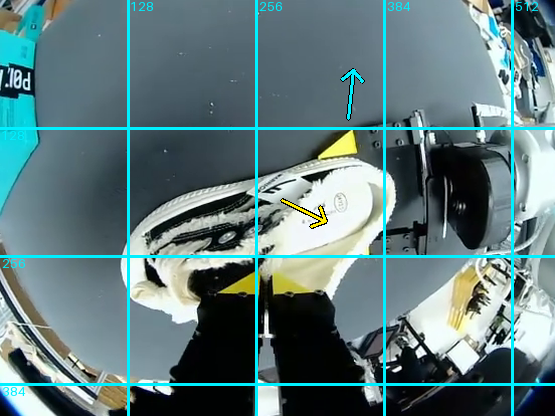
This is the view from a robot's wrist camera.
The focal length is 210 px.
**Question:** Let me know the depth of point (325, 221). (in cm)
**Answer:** 18.0 cm.

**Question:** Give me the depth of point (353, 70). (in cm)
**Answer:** 17.1 cm.

